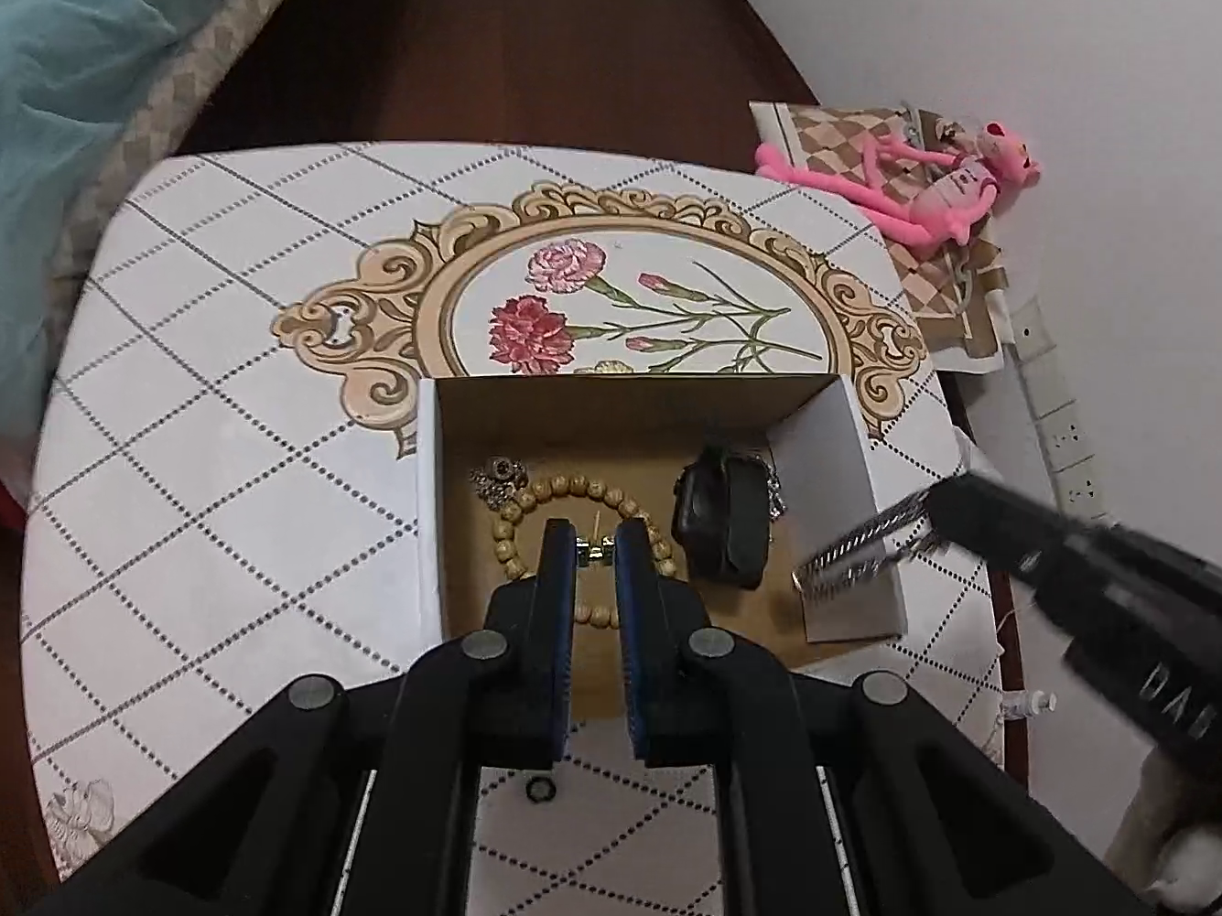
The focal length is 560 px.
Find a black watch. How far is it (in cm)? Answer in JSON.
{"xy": [719, 517], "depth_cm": 22.3}
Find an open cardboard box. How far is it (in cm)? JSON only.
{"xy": [428, 499], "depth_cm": 17.4}
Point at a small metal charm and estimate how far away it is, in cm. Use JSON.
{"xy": [497, 476], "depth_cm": 24.5}
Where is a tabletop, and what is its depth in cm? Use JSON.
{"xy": [221, 407], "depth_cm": 23.7}
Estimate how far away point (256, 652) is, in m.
0.20
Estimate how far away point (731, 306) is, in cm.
33.0
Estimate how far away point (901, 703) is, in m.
0.06
